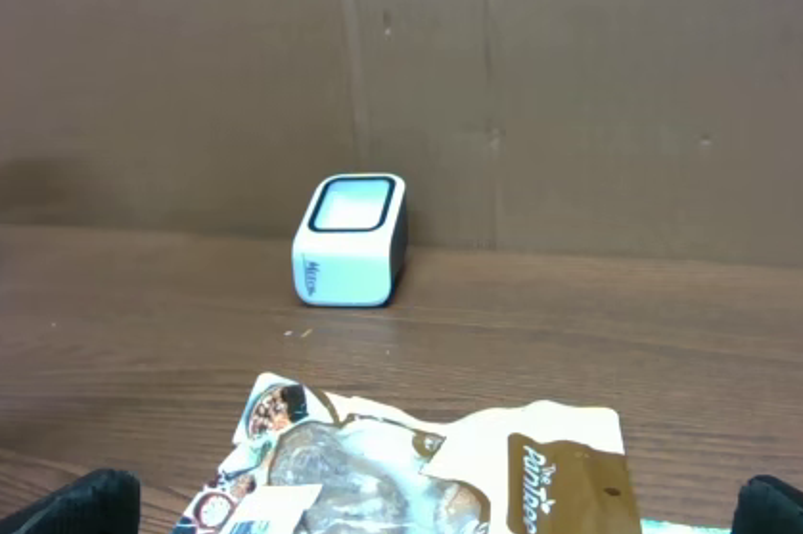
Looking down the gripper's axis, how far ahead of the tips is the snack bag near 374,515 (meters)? The forward distance from the fingertips along the approach axis to the snack bag near 374,515 is 0.16 meters.
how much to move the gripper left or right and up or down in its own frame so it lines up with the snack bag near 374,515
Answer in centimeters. In the tool frame, pointing the fingers straight at the snack bag near 374,515 calls for a shift of 3 centimeters left and 16 centimeters down.
